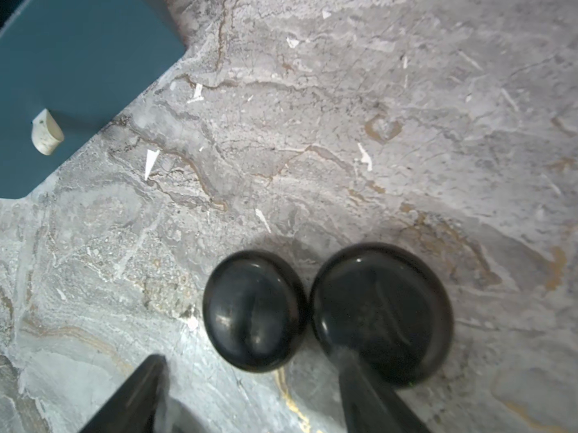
From where the picture was taken, point (193,113) is about 158 millimetres away.
Of point (72,95) and point (478,307), the more remote from the camera is point (72,95).
Checking point (121,317) against point (237,431), the farther from the camera turns out to be point (121,317).
Of the two, point (316,65) and point (53,156), the one nearest the camera is point (316,65).
